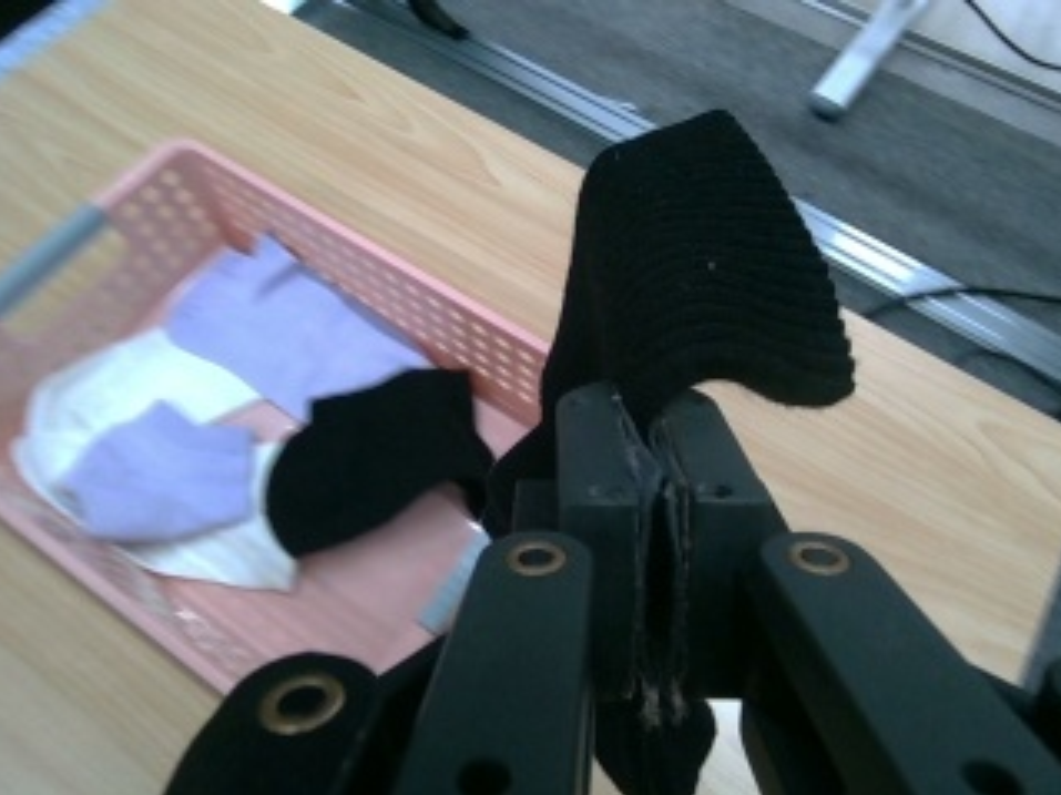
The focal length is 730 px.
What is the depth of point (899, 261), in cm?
124.6
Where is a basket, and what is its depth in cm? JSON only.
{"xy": [187, 207], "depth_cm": 44.5}
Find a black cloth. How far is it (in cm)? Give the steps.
Location: (390, 440)
Edges: (266, 485), (477, 434)
Size in the image = √((477 − 266)² + (485 − 434)²) = 217 px
Physical size ≈ 11.8 cm
Distance = focal length × physical size / size in the image = 730 × 11.8 / 217 = 39.7 cm
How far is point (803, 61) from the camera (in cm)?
142.8
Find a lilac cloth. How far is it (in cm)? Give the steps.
Location: (257, 317)
Edges: (257, 392), (333, 291)
Size in the image = √((333 − 257)² + (392 − 291)²) = 126 px
Physical size ≈ 7.7 cm
Distance = focal length × physical size / size in the image = 730 × 7.7 / 126 = 44.6 cm
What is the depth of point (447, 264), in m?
0.485
